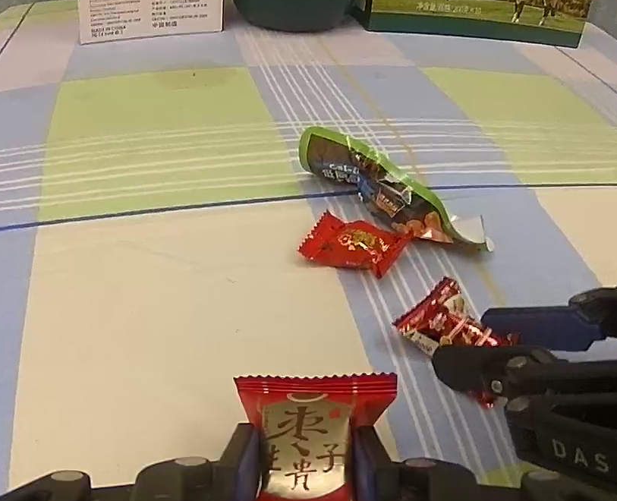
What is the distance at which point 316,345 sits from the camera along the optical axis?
238 millimetres

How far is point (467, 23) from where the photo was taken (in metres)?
0.550

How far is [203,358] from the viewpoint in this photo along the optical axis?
8.98 inches

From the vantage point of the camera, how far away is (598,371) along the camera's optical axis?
0.153 meters

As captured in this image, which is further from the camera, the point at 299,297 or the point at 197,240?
the point at 197,240

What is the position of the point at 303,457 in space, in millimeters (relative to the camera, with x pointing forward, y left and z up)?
(138, 1, -53)

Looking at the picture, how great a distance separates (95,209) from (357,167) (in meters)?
0.142

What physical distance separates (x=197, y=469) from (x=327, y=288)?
16.9 centimetres

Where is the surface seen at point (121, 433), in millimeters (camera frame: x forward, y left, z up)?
(198, 71, -68)

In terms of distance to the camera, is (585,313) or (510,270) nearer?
(585,313)

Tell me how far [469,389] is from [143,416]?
0.420 ft

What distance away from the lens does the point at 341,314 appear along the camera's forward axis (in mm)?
253

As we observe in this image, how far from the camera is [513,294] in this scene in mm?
274

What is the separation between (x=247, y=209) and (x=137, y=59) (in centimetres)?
22.4

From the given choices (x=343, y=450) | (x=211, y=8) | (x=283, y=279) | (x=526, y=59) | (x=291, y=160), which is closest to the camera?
(x=343, y=450)

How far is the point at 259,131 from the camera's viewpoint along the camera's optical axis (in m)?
0.362

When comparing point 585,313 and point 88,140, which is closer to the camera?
point 585,313

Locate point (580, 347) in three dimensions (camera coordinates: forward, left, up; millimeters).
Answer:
(203, -108, -36)

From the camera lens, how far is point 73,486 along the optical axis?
0.086 metres

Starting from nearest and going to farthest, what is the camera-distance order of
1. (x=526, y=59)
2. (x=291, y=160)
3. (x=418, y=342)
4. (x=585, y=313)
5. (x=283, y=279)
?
(x=585, y=313), (x=418, y=342), (x=283, y=279), (x=291, y=160), (x=526, y=59)

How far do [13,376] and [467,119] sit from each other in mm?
347

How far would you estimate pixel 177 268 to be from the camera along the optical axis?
10.45 inches

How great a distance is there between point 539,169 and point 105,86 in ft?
1.060
